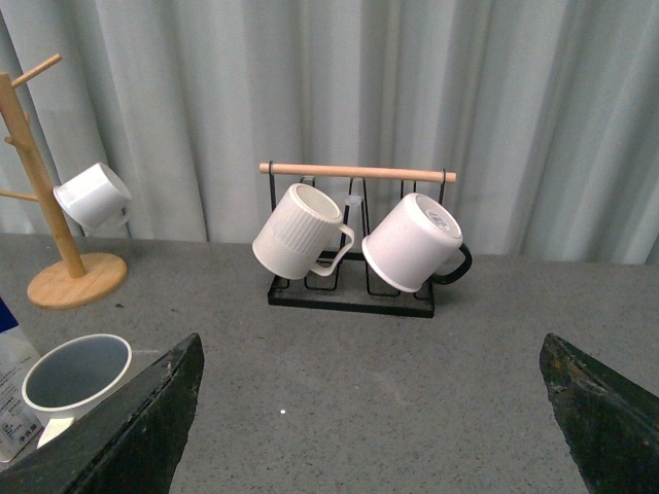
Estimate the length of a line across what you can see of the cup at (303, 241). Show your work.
Actual span ≈ 11.4 cm
Edge pixels: (280, 276), (331, 200)
Span in pixels = √((331 - 280)² + (276 - 200)²) = 92 px
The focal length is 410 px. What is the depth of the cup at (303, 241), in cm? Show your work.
Distance = focal length × actual span / span in pixels = 410 × 11.4 / 92 = 50.8 cm
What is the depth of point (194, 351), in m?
0.093
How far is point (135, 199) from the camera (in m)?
0.685
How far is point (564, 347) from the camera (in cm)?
9.1
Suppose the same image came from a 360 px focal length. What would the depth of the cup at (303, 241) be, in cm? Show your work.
Distance = focal length × actual span / span in pixels = 360 × 11.4 / 92 = 44.6 cm
